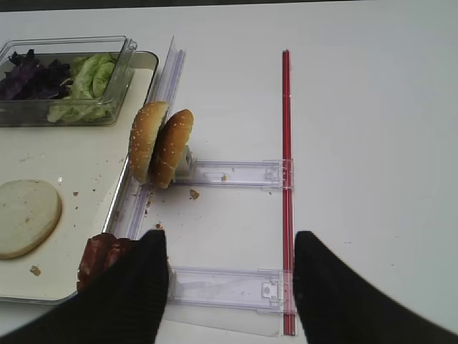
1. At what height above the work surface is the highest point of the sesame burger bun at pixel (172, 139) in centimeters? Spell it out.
eight centimetres
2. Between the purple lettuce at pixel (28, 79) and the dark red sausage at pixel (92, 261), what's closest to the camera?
the dark red sausage
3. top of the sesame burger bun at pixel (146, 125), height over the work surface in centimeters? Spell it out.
ten centimetres
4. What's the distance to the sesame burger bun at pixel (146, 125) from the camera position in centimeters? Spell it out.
thirty-three centimetres
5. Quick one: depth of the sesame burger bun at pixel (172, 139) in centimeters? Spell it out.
thirty-four centimetres
